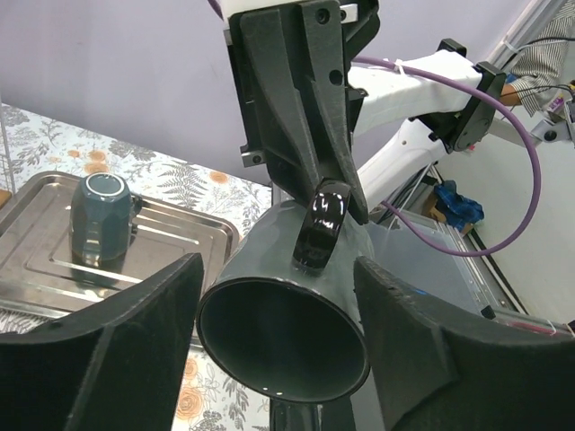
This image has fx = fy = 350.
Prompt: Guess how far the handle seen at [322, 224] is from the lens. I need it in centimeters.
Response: Roughly 14 cm.

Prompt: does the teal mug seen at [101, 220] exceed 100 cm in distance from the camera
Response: No.

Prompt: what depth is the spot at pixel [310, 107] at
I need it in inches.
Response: Roughly 8 in.

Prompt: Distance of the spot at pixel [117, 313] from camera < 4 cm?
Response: No.

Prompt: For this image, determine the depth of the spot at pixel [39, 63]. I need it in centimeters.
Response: Roughly 66 cm.

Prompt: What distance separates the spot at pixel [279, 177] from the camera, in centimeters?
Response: Roughly 22 cm.

